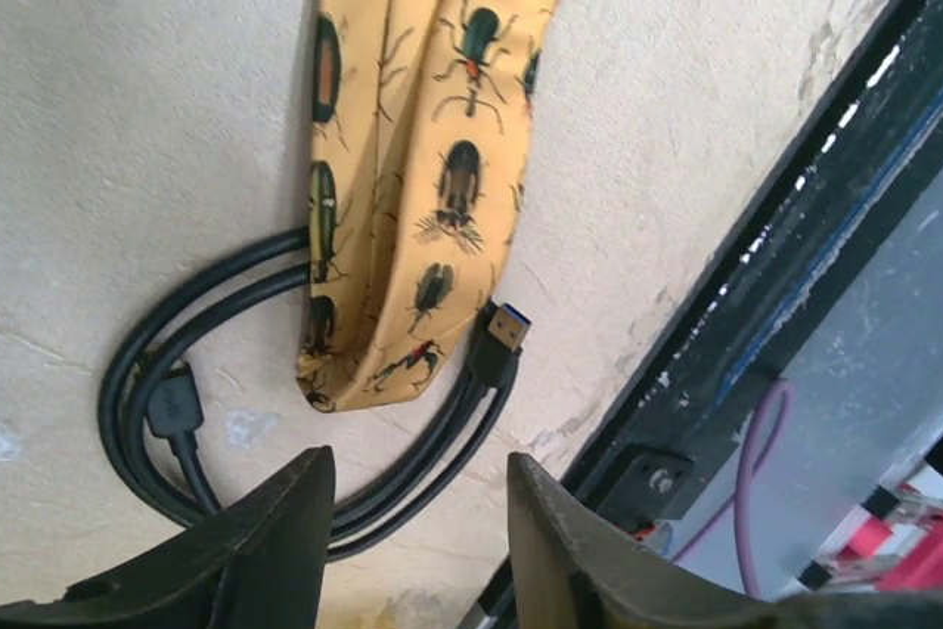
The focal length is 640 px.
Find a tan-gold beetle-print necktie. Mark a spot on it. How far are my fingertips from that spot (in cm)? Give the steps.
Where the fingertips would meet: at (419, 462), depth ≈ 14.8 cm
Tan-gold beetle-print necktie: at (422, 65), depth ≈ 15.9 cm
Ahead = object depth − fingertip depth = 15.9 − 14.8 = 1.1 cm
Right of the fingertips ≈ 0.0 cm
Down from the fingertips ≈ -9.7 cm
Total distance = √(ahead² + right² + down²) = √(1.1² + 0.0² + (-9.7)²) = 9.8 cm
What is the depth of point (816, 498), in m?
0.57
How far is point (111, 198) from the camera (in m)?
0.15
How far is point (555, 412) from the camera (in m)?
0.30
